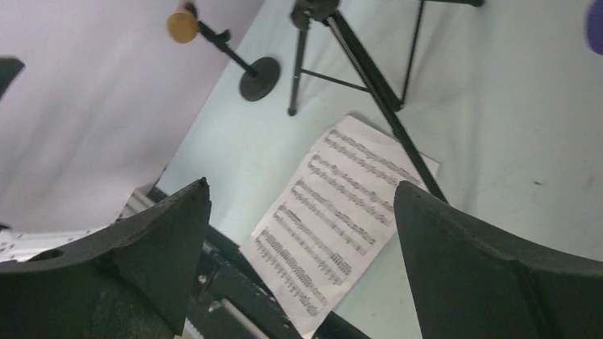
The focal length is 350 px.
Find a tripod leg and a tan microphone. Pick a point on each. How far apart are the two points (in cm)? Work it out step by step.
Tripod leg: pixel (303, 32), depth: about 38.6 cm
Tan microphone: pixel (181, 23), depth: about 54.9 cm
Gap in the image plane: about 20.4 cm
Depth gap = 54.9 - 38.6 = 16.3 cm
Total distance = sqrt(gap in the image plane^2 + depth gap^2) = sqrt(20.4^2 + 16.3^2) = 26.1 cm
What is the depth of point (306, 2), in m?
0.368
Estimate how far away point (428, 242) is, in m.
0.106
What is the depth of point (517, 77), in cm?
47.3
